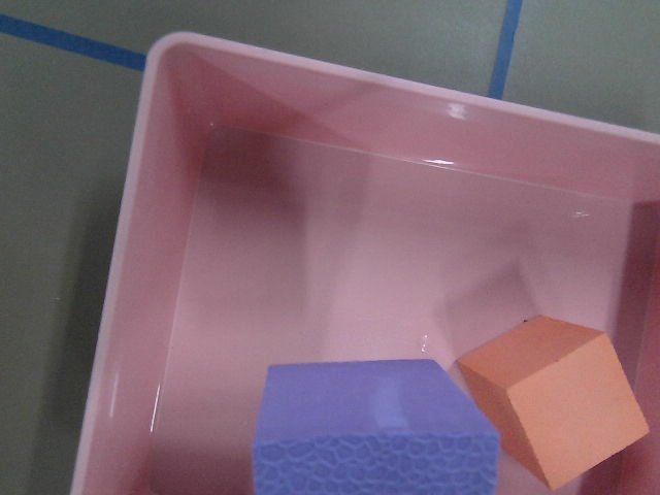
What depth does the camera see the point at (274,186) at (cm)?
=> 28.7
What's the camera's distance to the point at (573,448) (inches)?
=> 9.7
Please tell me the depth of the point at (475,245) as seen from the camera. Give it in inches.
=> 11.9
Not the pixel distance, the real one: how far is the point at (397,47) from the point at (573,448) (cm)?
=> 24.8
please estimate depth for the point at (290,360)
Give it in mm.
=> 291
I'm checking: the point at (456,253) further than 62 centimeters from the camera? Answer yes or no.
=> No.
